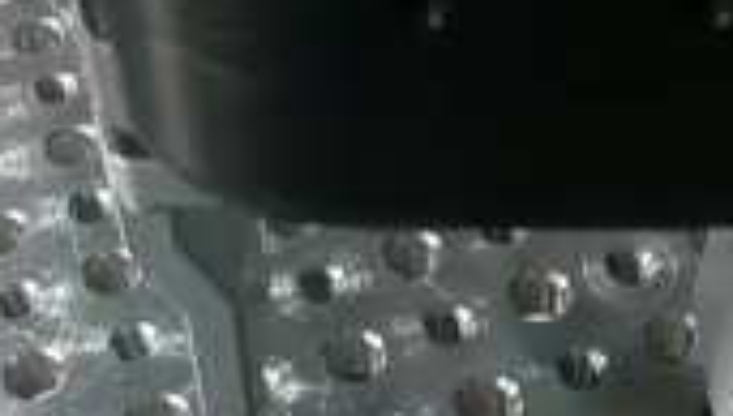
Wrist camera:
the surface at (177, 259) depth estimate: 143 mm.
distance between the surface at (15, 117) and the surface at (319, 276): 62 mm.
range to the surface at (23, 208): 204 mm.
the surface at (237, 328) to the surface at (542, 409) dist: 44 mm.
